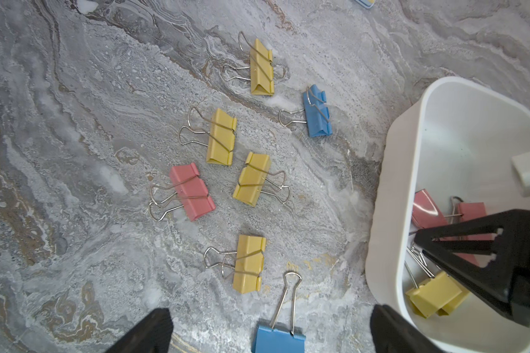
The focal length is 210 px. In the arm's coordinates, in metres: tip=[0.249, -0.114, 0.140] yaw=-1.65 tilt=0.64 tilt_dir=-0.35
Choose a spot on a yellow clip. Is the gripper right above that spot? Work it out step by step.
Yellow clip: pixel (252, 245)
Going straight down, the gripper lands at: (249, 267)
Offset right in the picture ≈ 0.003 m
Offset up in the picture ≈ 0.019 m
Picture right, in the arm's axes = (cos(yaw), sin(yaw)) = (cos(-1.65), sin(-1.65)) = (-0.079, -0.997)
Picture up, in the arm's axes = (-sin(yaw), cos(yaw)) = (0.997, -0.079)
Move = offset right × picture right + offset up × picture up = 0.003 × (-0.079, -0.997) + 0.019 × (0.997, -0.079) = (0.019, -0.004) m
New position = tip + move = (0.249, -0.114) + (0.019, -0.004) = (0.268, -0.118) m
Distance to move = √(0.019² + (-0.004)²) = 0.019 m
Lined up (within 0.02 m)? 0.019 < 0.02, so yes
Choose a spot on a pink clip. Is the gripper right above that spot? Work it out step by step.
Pink clip: pixel (191, 187)
Going straight down, the gripper lands at: (249, 267)
Offset right in the picture ≈ -0.056 m
Offset up in the picture ≈ 0.072 m
Picture right, in the arm's axes = (cos(yaw), sin(yaw)) = (cos(-1.65), sin(-1.65)) = (-0.079, -0.997)
Picture up, in the arm's axes = (-sin(yaw), cos(yaw)) = (0.997, -0.079)
Move = offset right × picture right + offset up × picture up = -0.056 × (-0.079, -0.997) + 0.072 × (0.997, -0.079) = (0.076, 0.050) m
New position = tip + move = (0.249, -0.114) + (0.076, 0.050) = (0.325, -0.064) m
Distance to move = √(0.076² + 0.050²) = 0.091 m
Lined up (within 0.02 m)? 0.091 ≥ 0.02, so no
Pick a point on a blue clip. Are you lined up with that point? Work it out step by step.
Blue clip: pixel (277, 346)
Going straight down, the gripper lands at: (249, 267)
Offset right in the picture ≈ 0.030 m
Offset up in the picture ≈ -0.072 m
Picture right, in the arm's axes = (cos(yaw), sin(yaw)) = (cos(-1.65), sin(-1.65)) = (-0.079, -0.997)
Picture up, in the arm's axes = (-sin(yaw), cos(yaw)) = (0.997, -0.079)
Move = offset right × picture right + offset up × picture up = 0.030 × (-0.079, -0.997) + (-0.072) × (0.997, -0.079) = (-0.074, -0.024) m
New position = tip + move = (0.249, -0.114) + (-0.074, -0.024) = (0.175, -0.138) m
Distance to move = √((-0.074)² + (-0.024)²) = 0.078 m
Lined up (within 0.02 m)? 0.078 ≥ 0.02, so no
